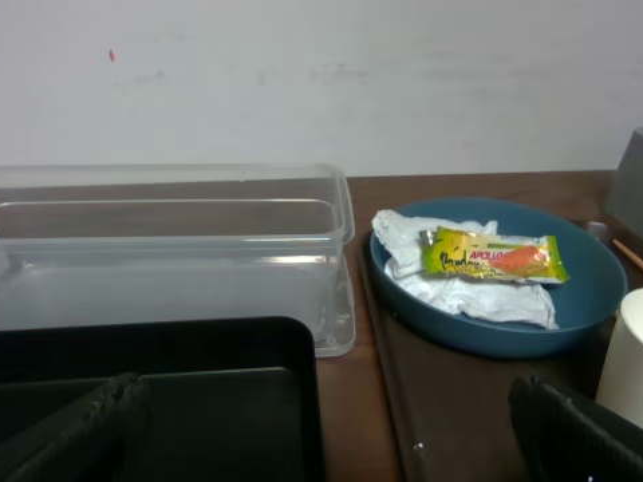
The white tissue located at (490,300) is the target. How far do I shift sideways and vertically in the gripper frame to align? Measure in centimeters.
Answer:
13.7 right / 13.4 down
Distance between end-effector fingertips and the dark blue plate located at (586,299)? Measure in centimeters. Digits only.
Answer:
32.7
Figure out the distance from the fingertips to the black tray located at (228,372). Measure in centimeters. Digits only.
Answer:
23.4
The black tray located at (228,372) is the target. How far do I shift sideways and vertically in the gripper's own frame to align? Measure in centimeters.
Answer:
7.1 left / 14.8 down
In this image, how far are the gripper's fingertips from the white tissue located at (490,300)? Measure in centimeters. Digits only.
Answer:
30.6
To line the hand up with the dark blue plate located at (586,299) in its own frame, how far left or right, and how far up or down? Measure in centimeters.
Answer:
20.7 right / 12.2 down
